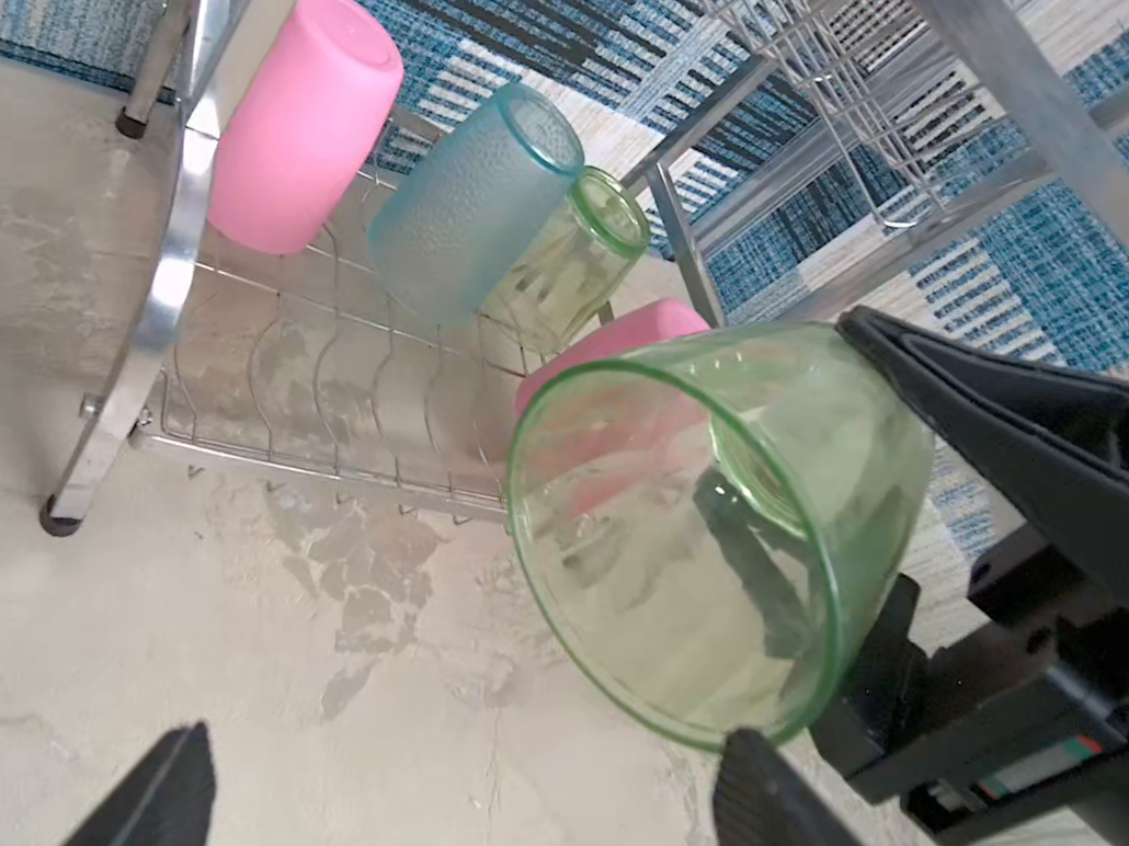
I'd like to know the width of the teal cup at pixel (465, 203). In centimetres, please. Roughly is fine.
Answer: 7 cm
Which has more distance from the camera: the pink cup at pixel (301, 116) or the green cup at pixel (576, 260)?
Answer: The green cup
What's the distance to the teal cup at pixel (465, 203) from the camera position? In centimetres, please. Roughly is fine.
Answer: 38 cm
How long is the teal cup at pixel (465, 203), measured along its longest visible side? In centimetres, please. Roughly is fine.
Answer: 13 cm
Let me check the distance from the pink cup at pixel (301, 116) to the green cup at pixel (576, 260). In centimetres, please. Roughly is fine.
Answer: 18 cm
